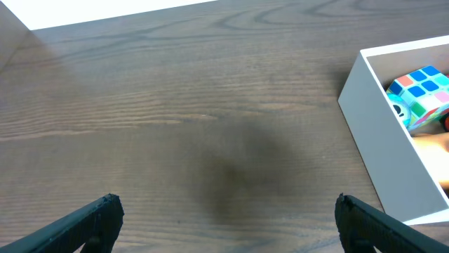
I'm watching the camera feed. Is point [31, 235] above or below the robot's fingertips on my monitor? below
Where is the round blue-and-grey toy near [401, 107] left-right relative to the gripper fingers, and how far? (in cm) 21.1 to the right
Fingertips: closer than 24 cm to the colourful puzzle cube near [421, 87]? nope
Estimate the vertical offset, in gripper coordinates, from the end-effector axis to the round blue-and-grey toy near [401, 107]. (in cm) 2.7 down
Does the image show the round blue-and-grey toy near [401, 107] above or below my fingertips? above
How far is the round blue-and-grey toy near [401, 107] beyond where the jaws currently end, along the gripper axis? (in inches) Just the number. 7.2
